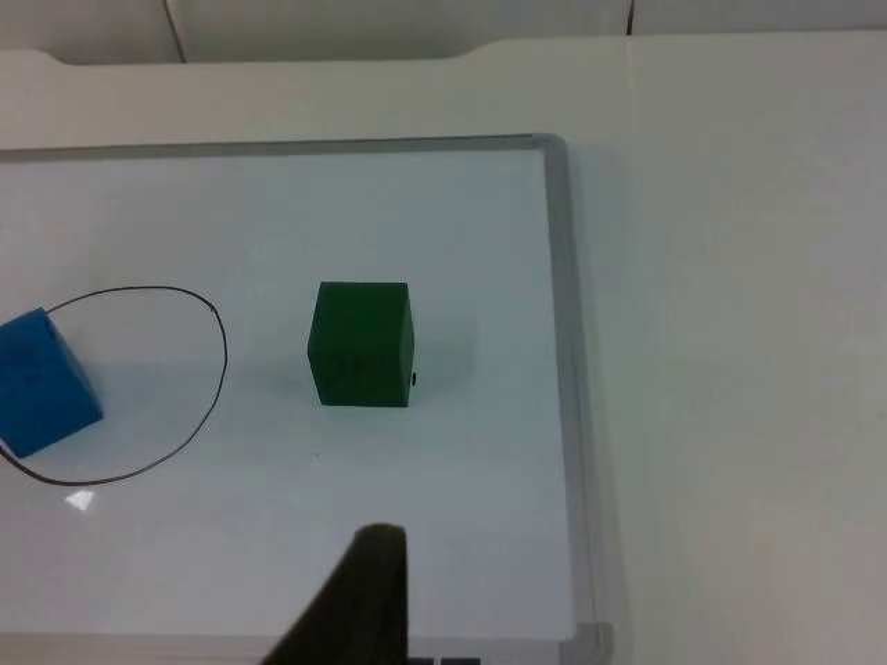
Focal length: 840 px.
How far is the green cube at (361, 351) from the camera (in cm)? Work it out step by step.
Physical span ≈ 6.7 cm
Endpoints: (361, 283), (361, 405)
Span in pixels = 405 - 283 = 122 px
Distance = focal length × physical span / span in pixels = 840 × 6.7 / 122 = 46.1 cm
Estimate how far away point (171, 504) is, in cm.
43.7
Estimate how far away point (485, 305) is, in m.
0.511
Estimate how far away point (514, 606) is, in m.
0.390
